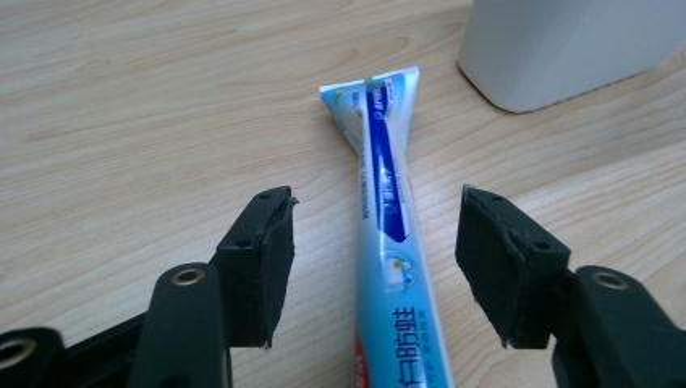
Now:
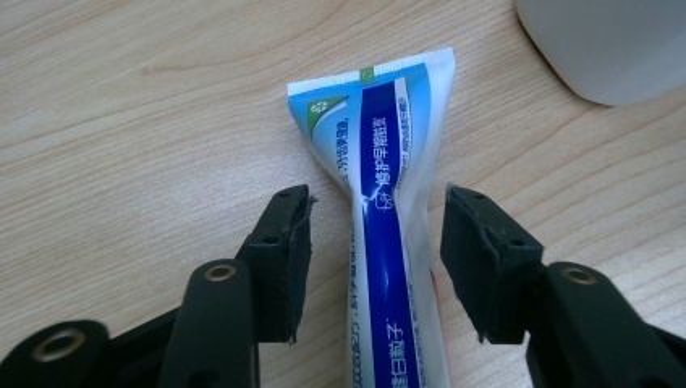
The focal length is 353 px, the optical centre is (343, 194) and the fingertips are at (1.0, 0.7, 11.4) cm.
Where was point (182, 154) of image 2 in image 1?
[244, 129]
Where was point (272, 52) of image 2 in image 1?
[307, 78]
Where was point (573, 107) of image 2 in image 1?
[495, 113]
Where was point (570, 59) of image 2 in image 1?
[490, 77]
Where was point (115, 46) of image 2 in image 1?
[204, 71]
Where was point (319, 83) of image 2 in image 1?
[339, 85]
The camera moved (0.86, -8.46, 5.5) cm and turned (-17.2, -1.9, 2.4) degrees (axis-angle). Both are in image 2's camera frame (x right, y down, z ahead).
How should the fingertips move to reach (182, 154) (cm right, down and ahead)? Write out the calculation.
In image 1: (244, 129)
Lens distortion: small
Without the rotation = (244, 129) rotated by (17.2, 1.9, -2.4) degrees = (241, 15)
Disparity in y = 15 - 154 = -139 px
Pixels from centre = 15 - 194 = -179 px
Depth = (focal length * move down - pixels from centre * move ahead) / disparity = (353 * (-8.46) - (-179) * 5.5) / (-139) = (-2986.38 - (-984.5)) / (-139) = -2001.88 / (-139) = 14.4 cm
Right of the camera = (x - centre x) * depth / focal length = (182 - 343) * 14.4 / 353 = -6.6 cm
Down from the camera = (y - centre y) * depth / focal length = (154 - 194) * 14.4 / 353 = -1.6 cm
From the fingertips = (right, down, depth) - fingertips = (-6.6, -1.6, 14.4) - (1.0, 0.7, 11.4) = (-7.6, -2.3, 3.0) cm
Would closing now pinch that exact spot? no
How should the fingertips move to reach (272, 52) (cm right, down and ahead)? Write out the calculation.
In image 1: (307, 78)
Lens distortion: small
Without the rotation = (307, 78) rotated by (17.2, 1.9, -2.4) degrees = (306, -54)
Disparity in y = -54 - 52 = -106 px
Pixels from centre = -54 - 194 = -248 px
Depth = (focal length * move down - pixels from centre * move ahead) / disparity = (353 * (-8.46) - (-248) * 5.5) / (-106) = (-2986.38 - (-1364)) / (-106) = -1622.38 / (-106) = 15.3 cm
Right of the camera = (x - centre x) * depth / focal length = (272 - 343) * 15.3 / 353 = -3.1 cm
Down from the camera = (y - centre y) * depth / focal length = (52 - 194) * 15.3 / 353 = -6.2 cm
From the fingertips = (right, down, depth) - fingertips = (-3.1, -6.2, 15.3) - (1.0, 0.7, 11.4) = (-4.1, -6.9, 3.9) cm
Would closing now pinch that exact spot? no
